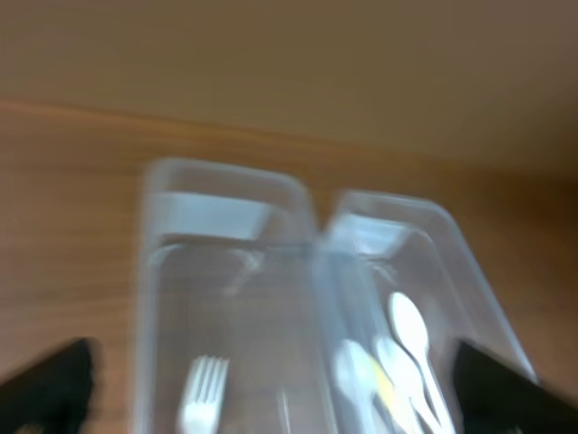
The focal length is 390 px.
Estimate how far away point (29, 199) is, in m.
0.354
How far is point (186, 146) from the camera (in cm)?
46.8
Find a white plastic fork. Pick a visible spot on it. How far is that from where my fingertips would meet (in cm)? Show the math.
Where the fingertips would meet: pixel (269, 356), depth ≈ 9.5 cm
White plastic fork: pixel (205, 385), depth ≈ 30.9 cm
Forward = object depth - fingertip depth = 30.9 - 9.5 = 21.4 cm
Right of the fingertips ≈ -5.3 cm
Down from the fingertips ≈ 9.8 cm
Distance = sqrt(forward^2 + right^2 + down^2) = sqrt(21.4^2 + (-5.3)^2 + 9.8^2) = 24.1 cm
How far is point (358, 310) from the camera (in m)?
0.401
